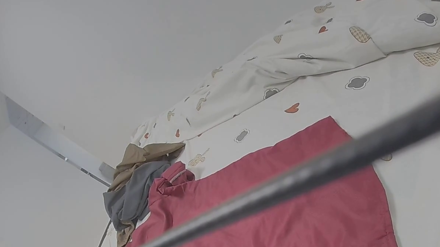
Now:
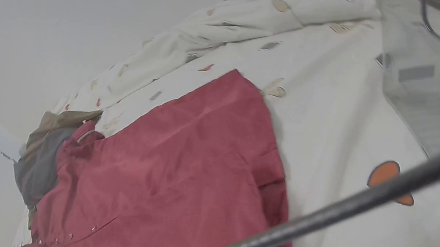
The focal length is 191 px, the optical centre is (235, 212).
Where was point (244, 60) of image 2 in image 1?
[333, 102]
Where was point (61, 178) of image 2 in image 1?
[154, 212]
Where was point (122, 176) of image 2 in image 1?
[224, 228]
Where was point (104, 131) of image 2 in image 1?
[192, 168]
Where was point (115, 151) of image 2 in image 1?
[209, 195]
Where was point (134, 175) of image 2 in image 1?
[238, 231]
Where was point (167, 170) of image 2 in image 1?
[276, 233]
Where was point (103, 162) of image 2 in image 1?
[198, 205]
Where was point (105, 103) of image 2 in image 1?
[186, 134]
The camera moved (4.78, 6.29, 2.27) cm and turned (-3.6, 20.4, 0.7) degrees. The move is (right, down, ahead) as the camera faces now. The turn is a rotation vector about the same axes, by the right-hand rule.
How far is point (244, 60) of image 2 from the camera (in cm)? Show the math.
In image 1: (333, 102)
Lens distortion: too large to triangulate
Depth ≈ 29.7 cm
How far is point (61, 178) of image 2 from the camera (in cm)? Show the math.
In image 1: (154, 212)
Lens distortion: too large to triangulate
Depth ≈ 37.8 cm
